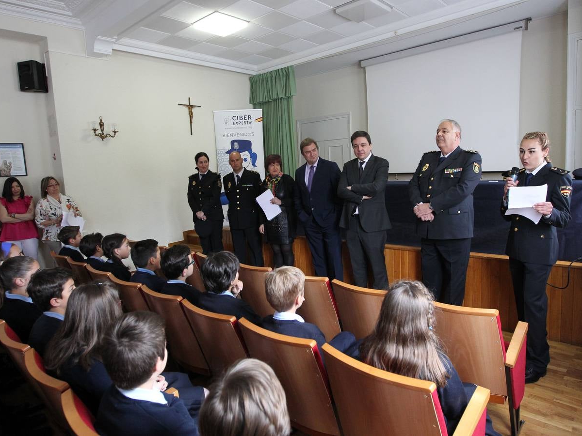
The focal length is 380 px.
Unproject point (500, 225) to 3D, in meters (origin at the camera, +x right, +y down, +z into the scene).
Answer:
(2.11, 0.08, 3.83)

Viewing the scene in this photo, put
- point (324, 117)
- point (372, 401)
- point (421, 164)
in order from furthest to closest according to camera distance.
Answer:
point (324, 117) > point (421, 164) > point (372, 401)

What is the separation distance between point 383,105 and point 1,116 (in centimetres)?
506

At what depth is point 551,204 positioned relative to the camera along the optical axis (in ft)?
6.90

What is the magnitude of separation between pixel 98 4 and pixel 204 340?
411 centimetres

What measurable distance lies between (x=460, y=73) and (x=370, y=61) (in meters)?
1.42

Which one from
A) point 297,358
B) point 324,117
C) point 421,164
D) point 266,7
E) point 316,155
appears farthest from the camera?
point 324,117

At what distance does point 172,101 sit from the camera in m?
5.87

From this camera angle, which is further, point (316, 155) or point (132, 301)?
point (316, 155)

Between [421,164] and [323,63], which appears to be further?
[323,63]

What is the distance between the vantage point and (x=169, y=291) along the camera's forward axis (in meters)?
2.31

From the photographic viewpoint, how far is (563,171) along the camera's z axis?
2.17 metres

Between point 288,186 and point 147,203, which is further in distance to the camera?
point 147,203

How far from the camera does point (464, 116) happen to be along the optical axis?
17.1 ft

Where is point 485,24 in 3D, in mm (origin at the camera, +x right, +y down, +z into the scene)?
(2409, -2396, 4704)

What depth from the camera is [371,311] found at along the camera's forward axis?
1.91 metres

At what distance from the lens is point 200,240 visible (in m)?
4.71

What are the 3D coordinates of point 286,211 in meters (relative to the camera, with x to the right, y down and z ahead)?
(-0.05, -0.06, 3.96)

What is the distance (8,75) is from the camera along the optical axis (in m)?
4.54

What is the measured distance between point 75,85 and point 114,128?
0.67 metres

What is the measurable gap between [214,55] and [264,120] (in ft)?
4.59

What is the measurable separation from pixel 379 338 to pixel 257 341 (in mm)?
475

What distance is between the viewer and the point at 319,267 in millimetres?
3845
